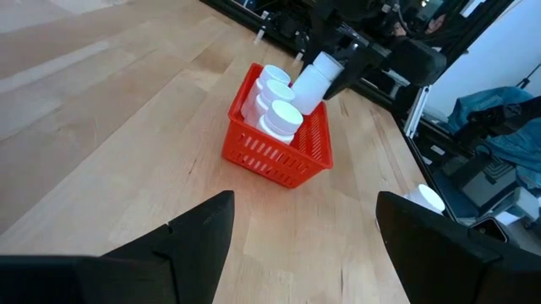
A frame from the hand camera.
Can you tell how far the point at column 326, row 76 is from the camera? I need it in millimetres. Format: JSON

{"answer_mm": 318}

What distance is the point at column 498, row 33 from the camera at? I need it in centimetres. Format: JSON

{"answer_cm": 213.3}

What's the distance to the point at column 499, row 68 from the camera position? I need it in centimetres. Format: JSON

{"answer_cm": 224.4}

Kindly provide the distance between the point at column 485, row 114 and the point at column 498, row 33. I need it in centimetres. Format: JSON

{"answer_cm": 197.9}

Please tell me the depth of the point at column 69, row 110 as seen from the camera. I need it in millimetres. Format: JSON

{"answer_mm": 240}

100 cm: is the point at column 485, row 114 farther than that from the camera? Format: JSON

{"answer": false}

